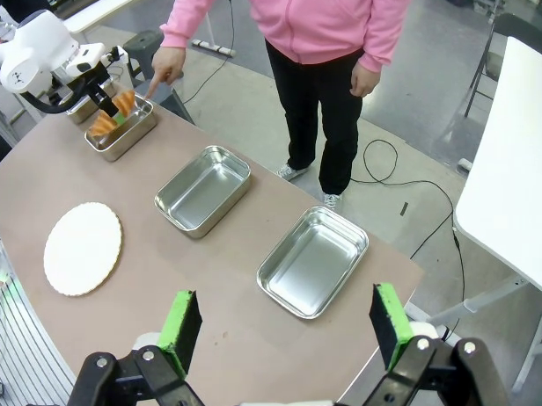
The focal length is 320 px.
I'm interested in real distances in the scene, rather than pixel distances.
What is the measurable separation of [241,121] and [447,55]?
173.8 centimetres

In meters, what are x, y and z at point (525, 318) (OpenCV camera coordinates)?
(1.209, 0.533, 1.097)

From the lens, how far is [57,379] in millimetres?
559

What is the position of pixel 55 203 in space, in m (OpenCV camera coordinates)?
(-0.561, -0.002, 0.709)

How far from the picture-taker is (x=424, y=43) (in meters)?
2.22

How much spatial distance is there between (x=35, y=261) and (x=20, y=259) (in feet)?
0.21

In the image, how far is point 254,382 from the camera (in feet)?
1.52

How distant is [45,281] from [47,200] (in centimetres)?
23.4

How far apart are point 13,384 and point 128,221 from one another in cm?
58.4

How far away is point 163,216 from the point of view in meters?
0.66

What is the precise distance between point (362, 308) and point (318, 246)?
0.14 metres

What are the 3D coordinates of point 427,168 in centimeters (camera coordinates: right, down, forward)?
(85.2, -19.3, 160.8)

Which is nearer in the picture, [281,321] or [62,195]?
[281,321]

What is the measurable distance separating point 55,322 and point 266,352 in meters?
0.47

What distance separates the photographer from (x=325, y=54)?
31.38 inches

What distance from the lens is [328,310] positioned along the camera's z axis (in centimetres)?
51.8

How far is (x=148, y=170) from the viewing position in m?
0.72

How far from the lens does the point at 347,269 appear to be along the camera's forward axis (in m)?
0.53

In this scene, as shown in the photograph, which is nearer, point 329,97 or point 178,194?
point 178,194

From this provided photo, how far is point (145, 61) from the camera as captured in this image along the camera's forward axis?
1.78 meters

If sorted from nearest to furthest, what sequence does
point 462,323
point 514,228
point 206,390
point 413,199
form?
1. point 206,390
2. point 514,228
3. point 462,323
4. point 413,199

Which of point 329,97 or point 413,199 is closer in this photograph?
point 329,97

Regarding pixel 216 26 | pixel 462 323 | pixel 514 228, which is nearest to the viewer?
pixel 514 228
